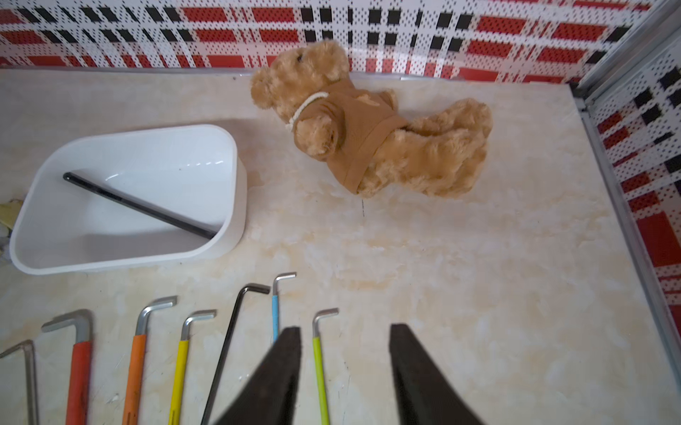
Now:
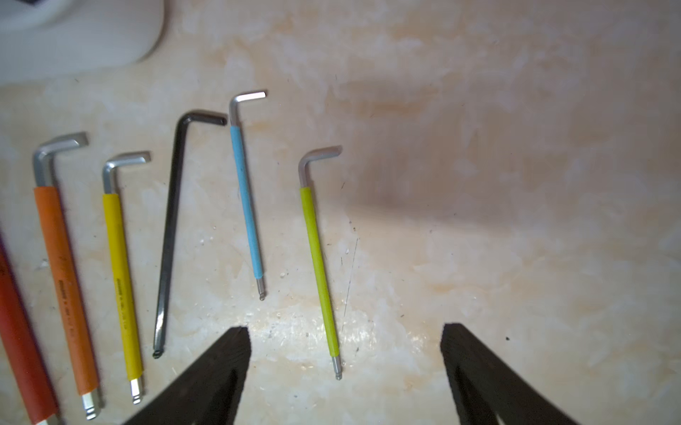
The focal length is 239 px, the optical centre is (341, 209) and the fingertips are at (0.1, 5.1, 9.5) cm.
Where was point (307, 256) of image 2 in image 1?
[314, 389]
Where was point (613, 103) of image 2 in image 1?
[494, 285]
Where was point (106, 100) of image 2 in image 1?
[195, 276]
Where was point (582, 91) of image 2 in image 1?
[475, 277]
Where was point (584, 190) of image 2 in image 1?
[491, 339]
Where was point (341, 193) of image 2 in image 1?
[338, 341]
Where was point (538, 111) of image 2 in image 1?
[454, 289]
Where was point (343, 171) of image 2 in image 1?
[340, 325]
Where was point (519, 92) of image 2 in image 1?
[441, 277]
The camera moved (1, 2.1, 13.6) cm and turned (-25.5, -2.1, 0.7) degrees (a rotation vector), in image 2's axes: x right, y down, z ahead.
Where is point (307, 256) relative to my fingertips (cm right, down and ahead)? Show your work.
Same point in image 1: (314, 389)
Lens distortion: small
Without the rotation = (314, 389) rotated by (25.5, 2.1, -0.7) degrees = (328, 257)
Shift in x = 328 − 307 = 21 px
Pixels from centre = 328 − 341 = -13 px
Depth = (focal length × move right − pixels from centre × move ahead) ÷ shift = (239 × 1 − (-13) × 13.6) ÷ 21 = (239 − (-176.8)) ÷ 21 = 415.8 ÷ 21 = 19.8 cm
Right of the camera ≈ -2.9 cm
Down from the camera ≈ 3.6 cm
From the fingertips = (right, down, depth) − fingertips = (-2.9, 3.6, 19.8) − (0.1, 5.1, 9.5) = (-3.0, -1.5, 10.3) cm
Between the fingers? no
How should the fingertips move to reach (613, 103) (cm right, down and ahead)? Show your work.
Same point in image 1: (494, 285)
Lens distortion: small
Without the rotation = (494, 285) rotated by (25.5, 2.1, -0.7) degrees = (501, 175)
Shift in x = 501 − 613 = -112 px
Pixels from centre = 501 − 341 = 160 px
Depth = (focal length × move right − pixels from centre × move ahead) ÷ shift = (239 × 1 − 160 × 13.6) ÷ (-112) = (239 − 2176) ÷ (-112) = -1937 ÷ (-112) = 17.3 cm
Right of the camera ≈ 19.8 cm
Down from the camera ≈ -7.2 cm
From the fingertips = (right, down, depth) − fingertips = (19.8, -7.2, 17.3) − (0.1, 5.1, 9.5) = (19.7, -12.3, 7.8) cm
Between the fingers? no
